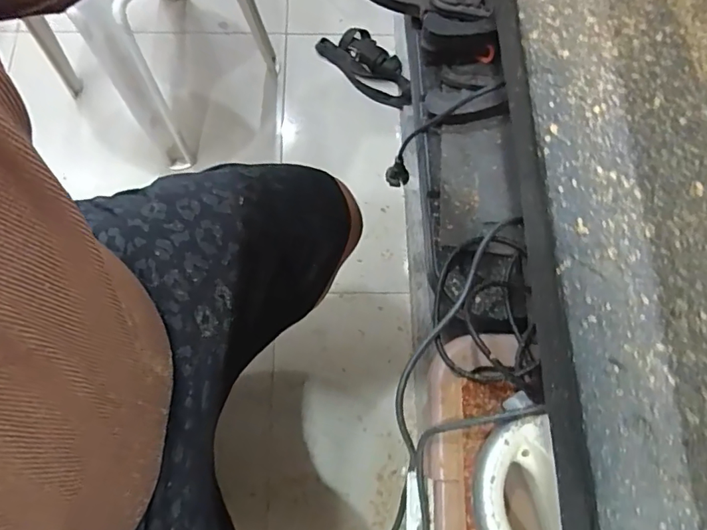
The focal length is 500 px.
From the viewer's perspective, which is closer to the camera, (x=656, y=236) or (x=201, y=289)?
(x=656, y=236)

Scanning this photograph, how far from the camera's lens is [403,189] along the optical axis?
100.2 centimetres

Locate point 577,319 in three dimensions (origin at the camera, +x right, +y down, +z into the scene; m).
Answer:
(0.083, 0.020, 0.186)

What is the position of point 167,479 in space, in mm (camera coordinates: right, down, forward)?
(-176, 203, 472)

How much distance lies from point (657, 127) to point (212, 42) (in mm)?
1128

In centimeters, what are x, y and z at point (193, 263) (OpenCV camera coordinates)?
(-16.7, -0.2, 52.1)

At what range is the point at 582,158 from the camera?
20.3 cm

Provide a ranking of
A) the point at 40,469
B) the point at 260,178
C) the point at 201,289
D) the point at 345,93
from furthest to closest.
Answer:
the point at 345,93 > the point at 260,178 > the point at 201,289 > the point at 40,469

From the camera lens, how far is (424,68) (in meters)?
0.651

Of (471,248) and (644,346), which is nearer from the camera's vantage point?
(644,346)

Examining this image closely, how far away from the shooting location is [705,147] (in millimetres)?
203

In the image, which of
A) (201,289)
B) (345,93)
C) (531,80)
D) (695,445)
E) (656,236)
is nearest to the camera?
(695,445)

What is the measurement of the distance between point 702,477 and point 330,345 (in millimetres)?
781

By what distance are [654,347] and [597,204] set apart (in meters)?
0.057

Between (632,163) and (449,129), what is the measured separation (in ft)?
1.456

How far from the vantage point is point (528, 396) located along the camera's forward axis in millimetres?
473

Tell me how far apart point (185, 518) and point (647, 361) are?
430mm

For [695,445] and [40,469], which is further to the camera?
[40,469]

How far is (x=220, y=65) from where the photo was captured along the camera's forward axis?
3.640 ft

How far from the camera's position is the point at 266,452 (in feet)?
2.951

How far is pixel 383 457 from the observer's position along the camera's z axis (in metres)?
0.884

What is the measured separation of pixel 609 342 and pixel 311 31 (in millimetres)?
1196

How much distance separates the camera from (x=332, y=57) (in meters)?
1.139
